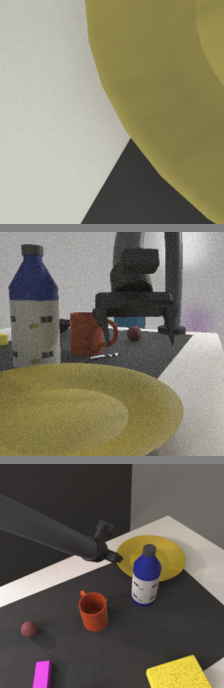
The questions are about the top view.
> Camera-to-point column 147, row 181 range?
~151mm
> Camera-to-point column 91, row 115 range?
~164mm
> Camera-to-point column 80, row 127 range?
~162mm
